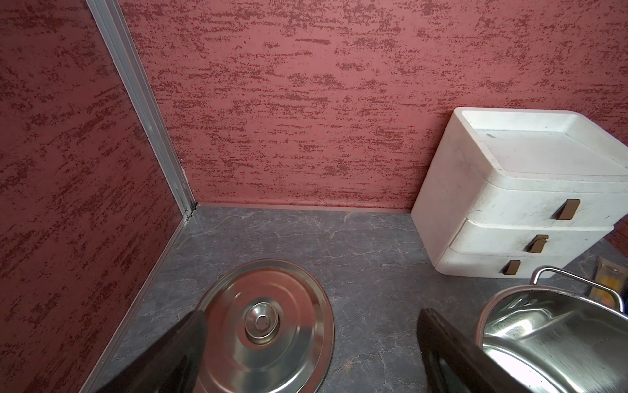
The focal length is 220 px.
Which way must you shift to be aligned with the steel lid: left or right? Answer in JSON.
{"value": "left"}
In this picture, how far from the camera is the steel lid in inches? Answer in JSON.
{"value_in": 16.3}
